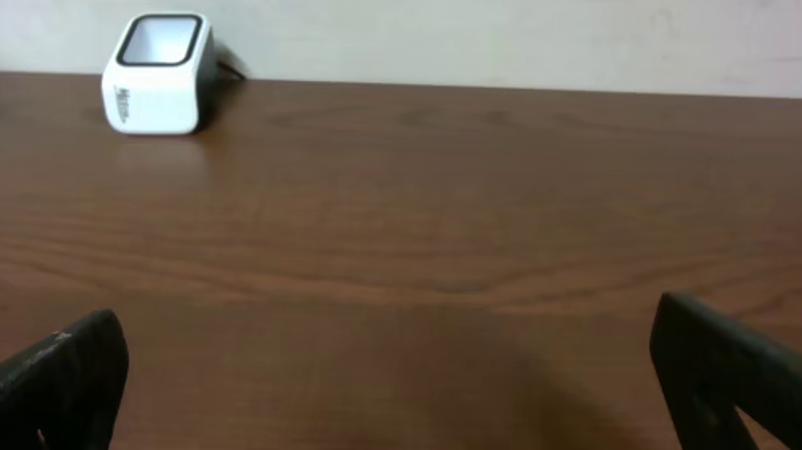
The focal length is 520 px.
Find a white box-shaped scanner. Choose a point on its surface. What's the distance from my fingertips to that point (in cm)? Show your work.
Where the fingertips would meet: pixel (376, 351), depth ~ 9.5 cm
White box-shaped scanner: pixel (153, 67), depth ~ 48.1 cm
Ahead = object depth - fingertip depth = 48.1 - 9.5 = 38.6 cm
Right of the fingertips ~ -20.9 cm
Down from the fingertips ~ -12.3 cm
Distance = sqrt(ahead**2 + right**2 + down**2) = sqrt(38.6**2 + (-20.9)**2 + (-12.3)**2) = 45.6 cm
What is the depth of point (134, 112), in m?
0.486
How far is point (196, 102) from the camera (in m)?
0.489
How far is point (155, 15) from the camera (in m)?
0.535
